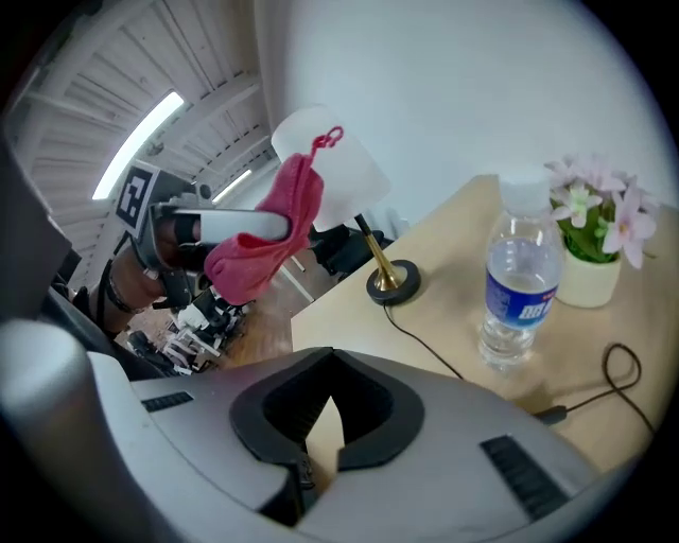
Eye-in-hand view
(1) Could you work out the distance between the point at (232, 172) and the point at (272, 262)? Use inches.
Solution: Looks like 185.4 inches.
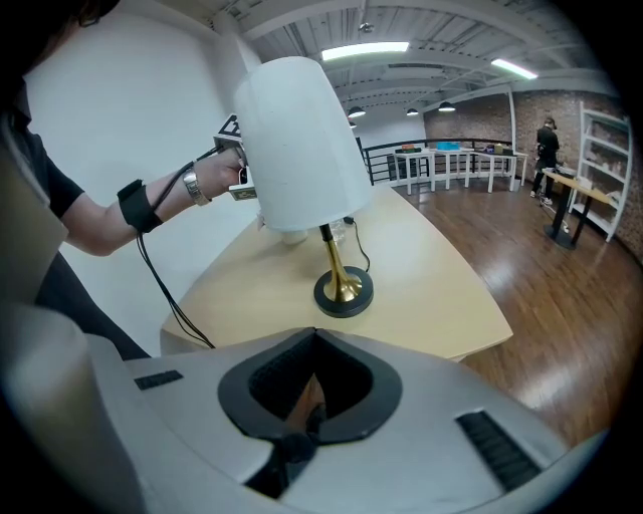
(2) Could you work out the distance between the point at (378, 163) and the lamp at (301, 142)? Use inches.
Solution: Looks like 160.6 inches.
